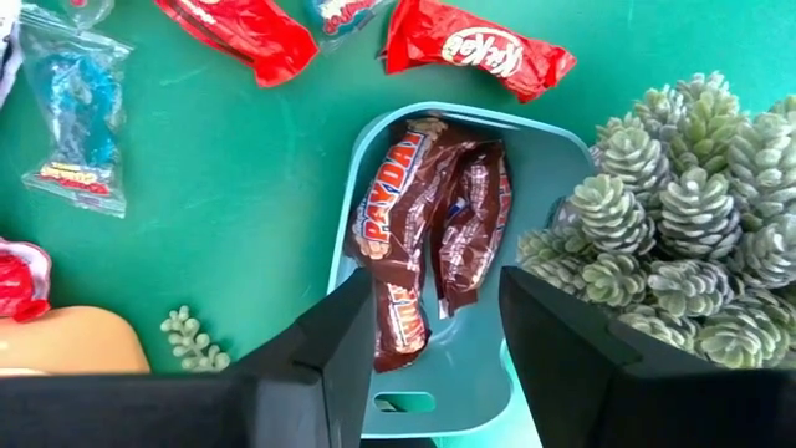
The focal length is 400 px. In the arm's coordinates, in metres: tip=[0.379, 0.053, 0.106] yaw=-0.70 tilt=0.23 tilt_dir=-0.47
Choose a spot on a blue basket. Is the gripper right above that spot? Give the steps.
Blue basket: at (457, 375)
Spot straight below the gripper: (379, 208)
Error right in the image ≈ 0.044 m
Error up in the image ≈ -0.102 m
Image right, in the arm's axes = (cos(yaw), sin(yaw)) = (cos(-0.70), sin(-0.70)) = (0.765, -0.644)
Image up, in the arm's axes = (-sin(yaw), cos(yaw)) = (0.644, 0.765)
Move = error right × image right + error up × image up = 0.044 × (0.765, -0.644) + (-0.102) × (0.644, 0.765) = (-0.032, -0.106) m
New position = tip + move = (0.379, 0.053) + (-0.032, -0.106) = (0.347, -0.053) m
Length of the move = √((-0.032)² + (-0.106)²) = 0.111 m
Lined up (within 0.02 m)? 0.111 ≥ 0.02, so no
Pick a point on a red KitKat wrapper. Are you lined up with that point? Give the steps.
Red KitKat wrapper: at (438, 35)
Spot straight below the gripper: (379, 208)
Error right in the image ≈ 0.026 m
Error up in the image ≈ 0.075 m
Image right, in the arm's axes = (cos(yaw), sin(yaw)) = (cos(-0.70), sin(-0.70)) = (0.765, -0.644)
Image up, in the arm's axes = (-sin(yaw), cos(yaw)) = (0.644, 0.765)
Move = error right × image right + error up × image up = 0.026 × (0.765, -0.644) + 0.075 × (0.644, 0.765) = (0.068, 0.041) m
New position = tip + move = (0.379, 0.053) + (0.068, 0.041) = (0.447, 0.094) m
Length of the move = √(0.068² + 0.041²) = 0.079 m
Lined up (within 0.02 m)? 0.079 ≥ 0.02, so no
